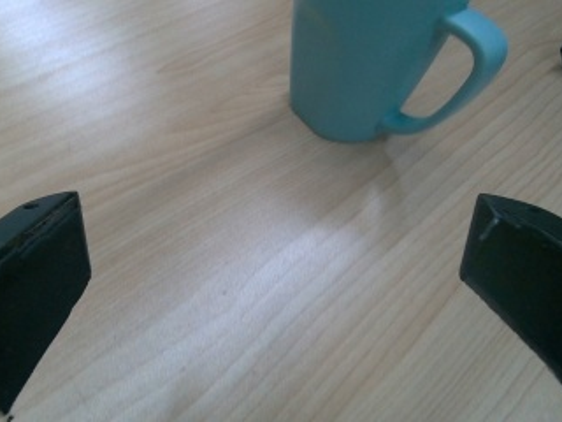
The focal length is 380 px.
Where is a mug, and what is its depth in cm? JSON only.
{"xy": [367, 43], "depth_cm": 17.8}
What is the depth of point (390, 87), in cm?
20.2
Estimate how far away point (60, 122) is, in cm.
24.3
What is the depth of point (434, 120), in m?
0.20
